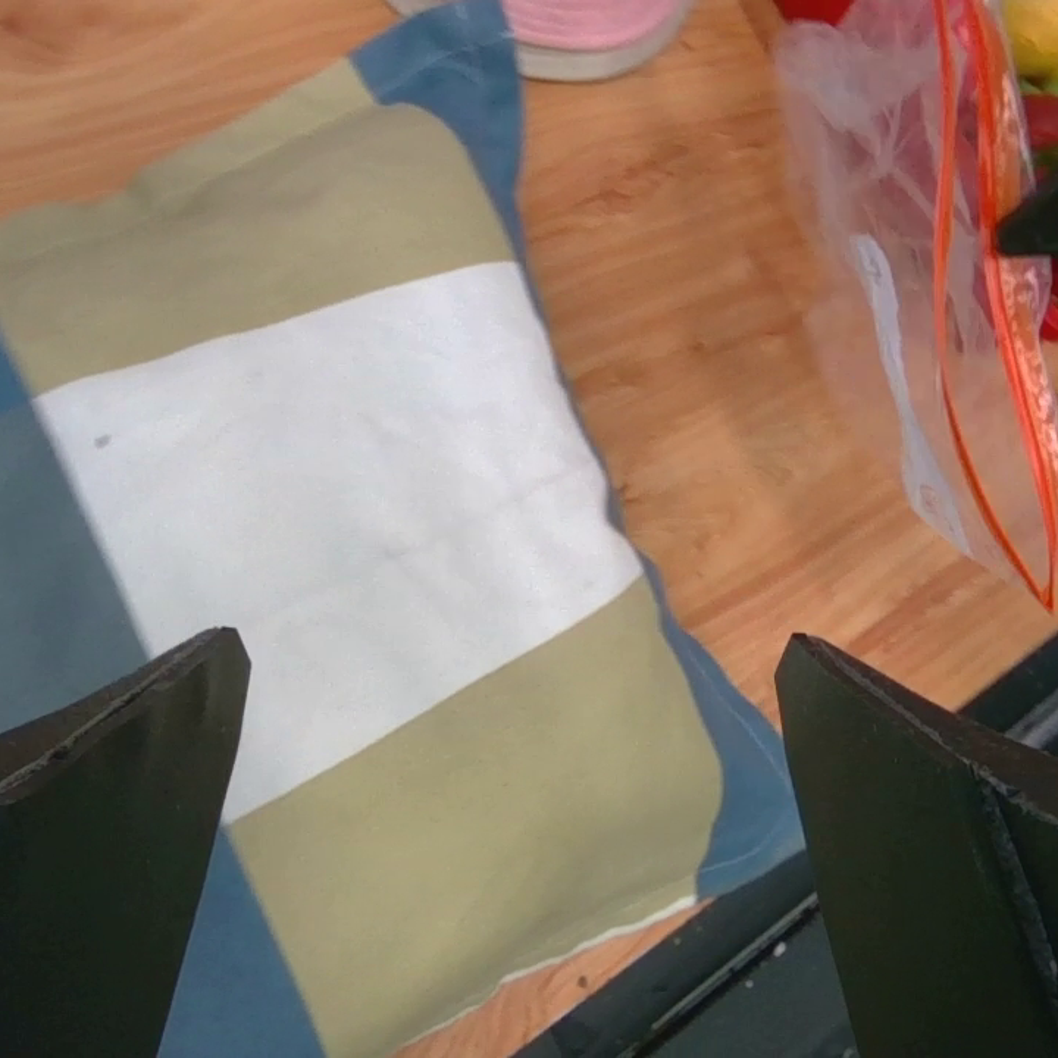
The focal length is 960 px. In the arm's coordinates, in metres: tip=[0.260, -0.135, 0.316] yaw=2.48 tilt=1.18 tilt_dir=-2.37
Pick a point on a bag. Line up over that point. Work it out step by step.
Bag: at (910, 152)
Where the gripper would land: (354, 732)
Error right in the picture ≈ 0.175 m
Error up in the picture ≈ 0.202 m
Picture right, in the arm's axes = (cos(yaw), sin(yaw)) = (cos(2.48), sin(2.48)) = (-0.789, 0.614)
Picture up, in the arm's axes = (-sin(yaw), cos(yaw)) = (-0.614, -0.789)
Move = error right × picture right + error up × picture up = 0.175 × (-0.789, 0.614) + 0.202 × (-0.614, -0.789) = (-0.262, -0.052) m
Goal = tip + move = (0.260, -0.135) + (-0.262, -0.052) = (-0.002, -0.187) m
Distance to move = √((-0.262)² + (-0.052)²) = 0.267 m
Lined up before moving (within 0.02 m)? 0.267 ≥ 0.02, so no
